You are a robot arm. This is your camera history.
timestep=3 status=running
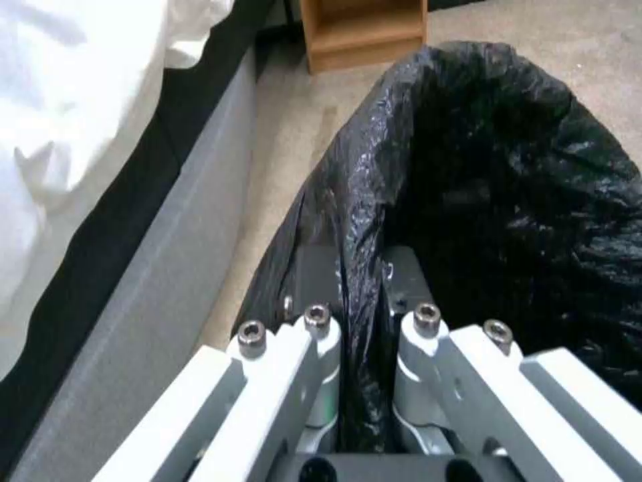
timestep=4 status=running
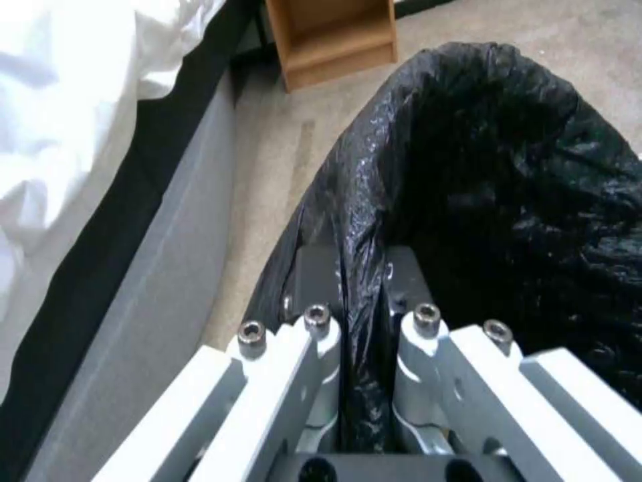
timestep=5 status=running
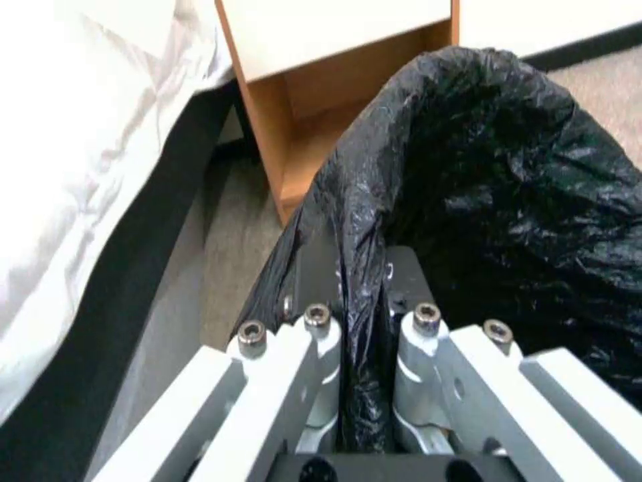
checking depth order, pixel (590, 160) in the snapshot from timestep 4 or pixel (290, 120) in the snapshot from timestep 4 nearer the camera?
pixel (590, 160) in the snapshot from timestep 4
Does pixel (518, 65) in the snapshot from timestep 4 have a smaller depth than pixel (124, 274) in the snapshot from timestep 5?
yes
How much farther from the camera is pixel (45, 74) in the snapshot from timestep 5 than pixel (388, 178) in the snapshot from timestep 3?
14.8 cm
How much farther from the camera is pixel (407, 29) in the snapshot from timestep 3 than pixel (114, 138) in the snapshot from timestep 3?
70.1 cm
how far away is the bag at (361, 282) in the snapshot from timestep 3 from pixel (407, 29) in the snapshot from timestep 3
113.5 cm
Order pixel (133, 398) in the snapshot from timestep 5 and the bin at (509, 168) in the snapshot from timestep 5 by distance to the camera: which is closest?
the bin at (509, 168) in the snapshot from timestep 5
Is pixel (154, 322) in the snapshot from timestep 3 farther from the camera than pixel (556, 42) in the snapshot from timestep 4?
no
